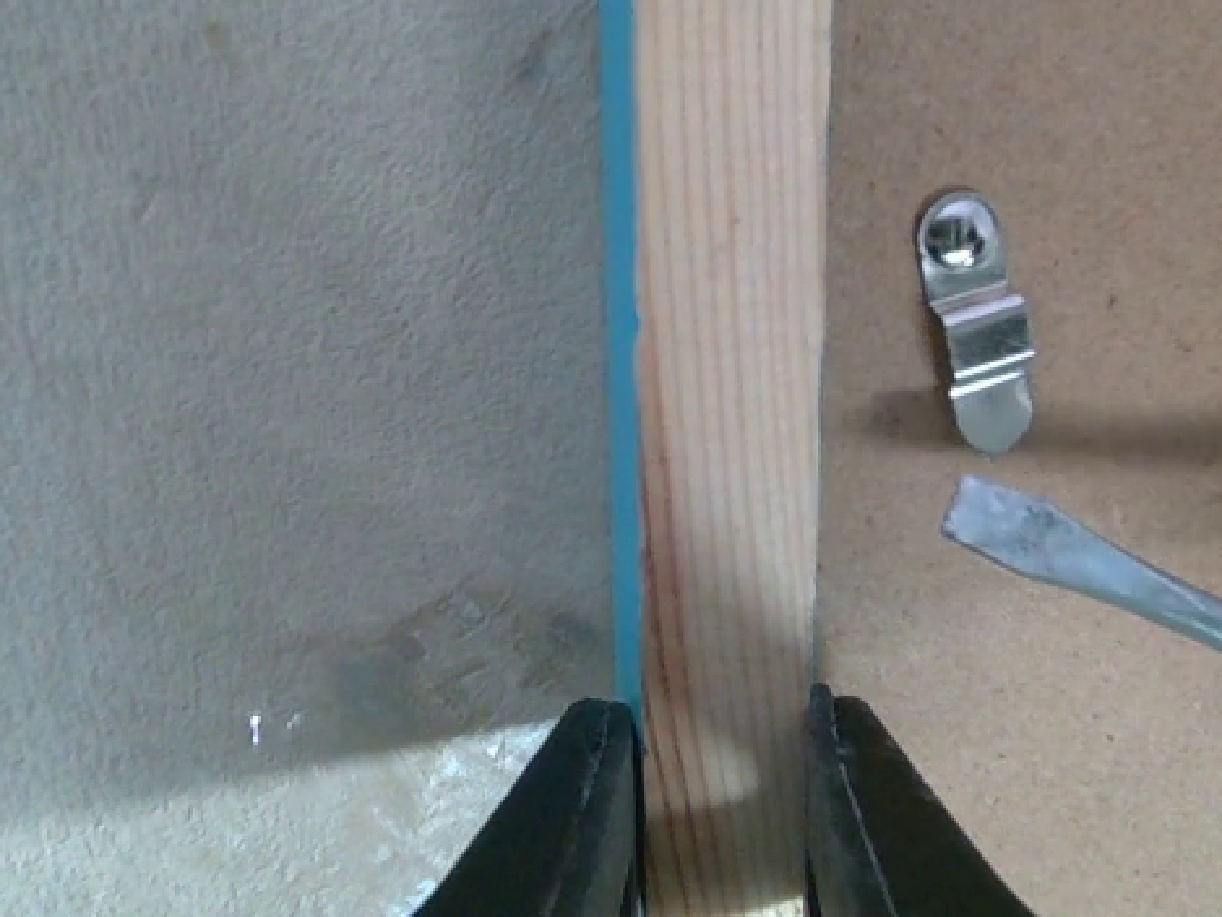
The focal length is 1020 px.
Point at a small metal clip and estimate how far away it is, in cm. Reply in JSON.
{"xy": [960, 248], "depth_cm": 8.8}
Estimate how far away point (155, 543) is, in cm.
9.1
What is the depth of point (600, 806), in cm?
7.3
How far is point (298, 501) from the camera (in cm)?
9.2
